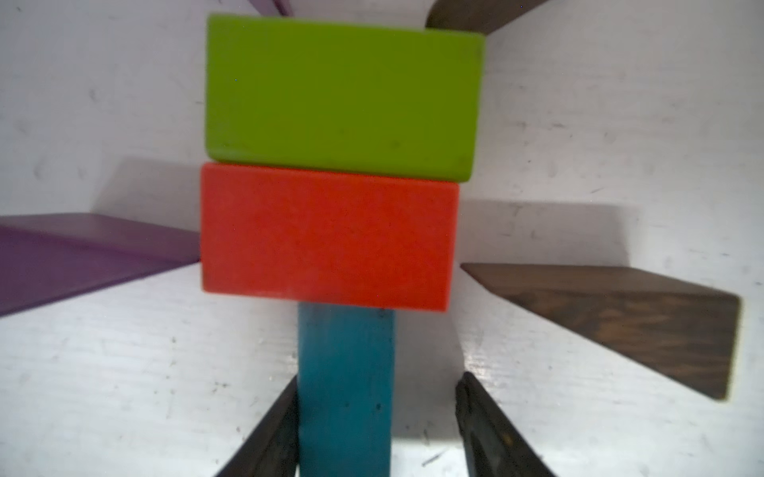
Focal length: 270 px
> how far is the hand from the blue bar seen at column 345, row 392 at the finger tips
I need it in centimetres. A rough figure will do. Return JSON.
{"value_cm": 2}
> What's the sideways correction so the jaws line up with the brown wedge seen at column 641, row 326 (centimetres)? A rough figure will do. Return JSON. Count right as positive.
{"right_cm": 5}
